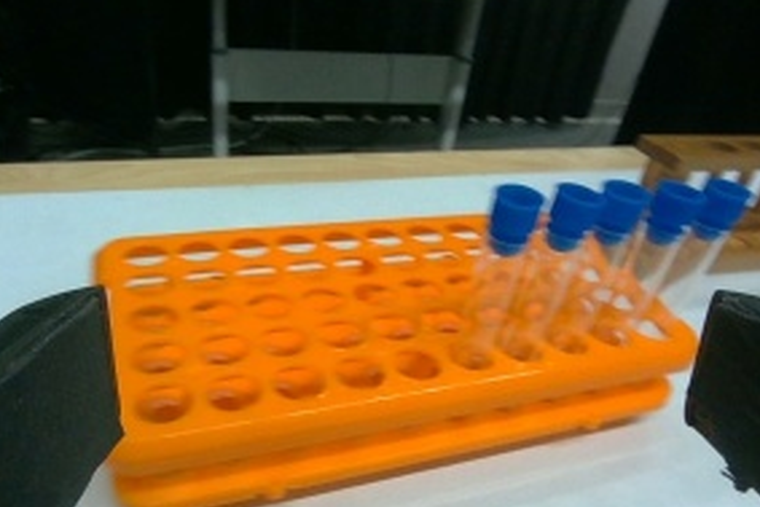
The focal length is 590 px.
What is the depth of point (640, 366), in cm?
23.8
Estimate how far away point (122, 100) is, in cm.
163.5
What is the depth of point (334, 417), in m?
0.196
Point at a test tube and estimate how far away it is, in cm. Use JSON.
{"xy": [519, 199], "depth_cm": 19.1}
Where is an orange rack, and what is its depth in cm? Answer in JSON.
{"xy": [296, 390], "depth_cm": 20.3}
